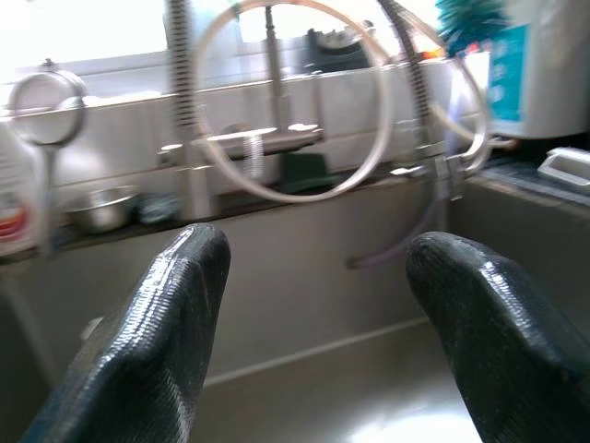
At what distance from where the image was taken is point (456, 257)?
79 millimetres

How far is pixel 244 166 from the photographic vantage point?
1.299ft

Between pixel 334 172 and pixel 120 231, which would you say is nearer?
pixel 120 231

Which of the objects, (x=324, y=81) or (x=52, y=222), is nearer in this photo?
(x=52, y=222)

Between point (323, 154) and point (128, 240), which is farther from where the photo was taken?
point (323, 154)

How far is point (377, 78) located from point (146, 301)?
18.40 inches

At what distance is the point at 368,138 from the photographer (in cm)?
48.8

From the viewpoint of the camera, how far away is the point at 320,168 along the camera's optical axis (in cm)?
46.6

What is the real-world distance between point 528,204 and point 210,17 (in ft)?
1.202

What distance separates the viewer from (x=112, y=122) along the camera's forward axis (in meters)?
0.409

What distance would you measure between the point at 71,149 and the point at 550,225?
0.489 m

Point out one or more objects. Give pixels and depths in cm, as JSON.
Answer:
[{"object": "coiled hose", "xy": [383, 138], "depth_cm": 46.3}, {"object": "faucet", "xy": [267, 138], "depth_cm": 41.5}]

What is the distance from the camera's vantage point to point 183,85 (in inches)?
9.31

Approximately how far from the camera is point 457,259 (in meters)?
0.078

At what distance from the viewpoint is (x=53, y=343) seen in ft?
1.348

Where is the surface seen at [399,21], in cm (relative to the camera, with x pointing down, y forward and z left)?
(-16.9, 31.6, -8.8)

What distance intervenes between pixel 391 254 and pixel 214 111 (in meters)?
0.285

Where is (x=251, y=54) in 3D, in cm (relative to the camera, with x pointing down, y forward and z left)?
(-18.4, 41.5, 5.1)
